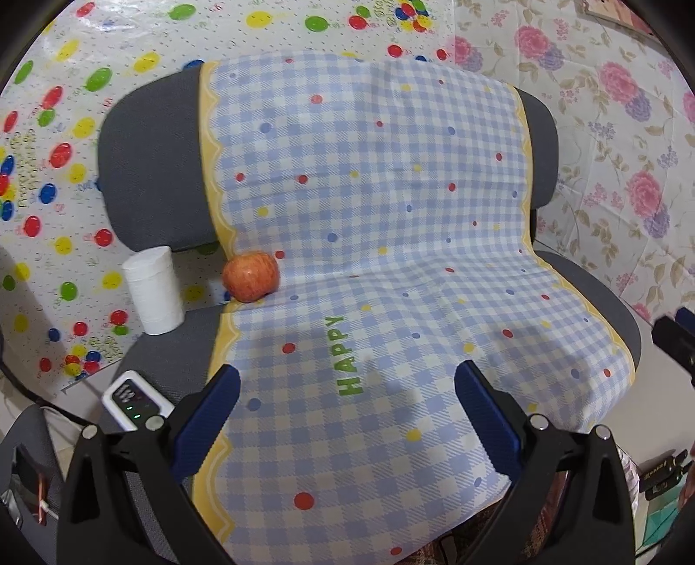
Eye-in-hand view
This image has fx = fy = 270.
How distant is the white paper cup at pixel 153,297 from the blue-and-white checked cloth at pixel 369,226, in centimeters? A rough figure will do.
33 cm
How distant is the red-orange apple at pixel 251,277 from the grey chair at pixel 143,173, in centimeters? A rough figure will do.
22 cm
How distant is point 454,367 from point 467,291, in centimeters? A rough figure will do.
15 cm
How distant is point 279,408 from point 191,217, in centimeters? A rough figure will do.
27 cm
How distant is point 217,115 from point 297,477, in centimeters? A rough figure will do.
42 cm
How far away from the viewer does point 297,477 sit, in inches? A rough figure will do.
7 in
